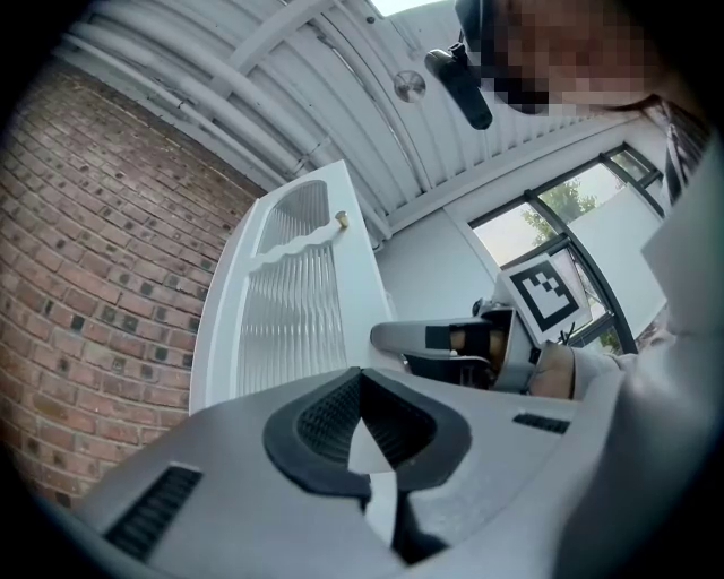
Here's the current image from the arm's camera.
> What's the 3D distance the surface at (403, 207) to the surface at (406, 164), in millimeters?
Estimated: 487 mm.
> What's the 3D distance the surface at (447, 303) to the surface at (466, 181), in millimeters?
Estimated: 1327 mm.
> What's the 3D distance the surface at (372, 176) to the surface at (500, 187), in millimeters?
Estimated: 1412 mm.
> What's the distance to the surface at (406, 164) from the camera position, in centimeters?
It's roughly 142.1 cm from the lens.
